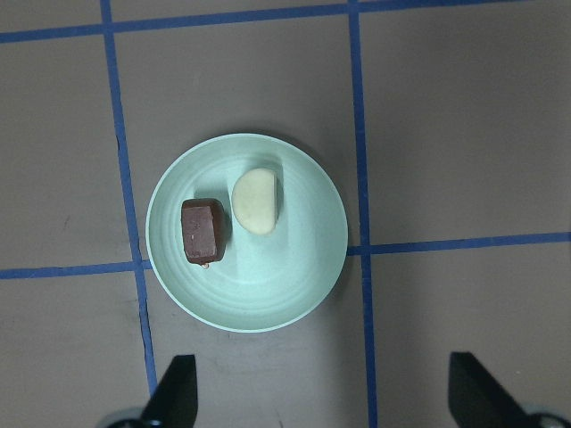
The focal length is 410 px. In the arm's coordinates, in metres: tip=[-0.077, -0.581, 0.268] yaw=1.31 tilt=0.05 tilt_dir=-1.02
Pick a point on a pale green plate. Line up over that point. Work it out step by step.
Pale green plate: at (270, 280)
Where the gripper would land: (308, 234)
Gap right in the picture ≈ -0.040 m
Gap up in the picture ≈ -0.050 m
Picture right, in the arm's axes = (cos(yaw), sin(yaw)) = (cos(1.31), sin(1.31)) = (0.258, 0.966)
Picture up, in the arm's axes = (-sin(yaw), cos(yaw)) = (-0.966, 0.258)
Move = gap right · picture right + gap up · picture up = -0.040 · (0.258, 0.966) + (-0.050) · (-0.966, 0.258) = (0.038, -0.052) m
Goal = tip + move = (-0.077, -0.581) + (0.038, -0.052) = (-0.039, -0.633) m
Distance to move = √(0.038² + (-0.052)²) = 0.064 m
Lined up to begin with (within 0.02 m)? 0.064 ≥ 0.02, so no
